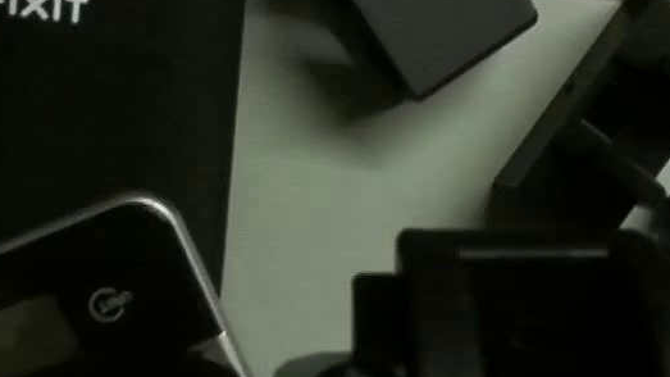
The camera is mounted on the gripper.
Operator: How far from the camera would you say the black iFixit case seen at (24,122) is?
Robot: Around 29.2 cm.
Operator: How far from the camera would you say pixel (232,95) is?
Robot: Around 30.6 cm.
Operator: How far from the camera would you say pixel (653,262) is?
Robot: Around 15.1 cm.
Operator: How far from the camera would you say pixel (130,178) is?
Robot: Around 29.6 cm.
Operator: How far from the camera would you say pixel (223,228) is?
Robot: Around 31.1 cm.
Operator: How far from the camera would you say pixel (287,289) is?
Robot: Around 32.8 cm.
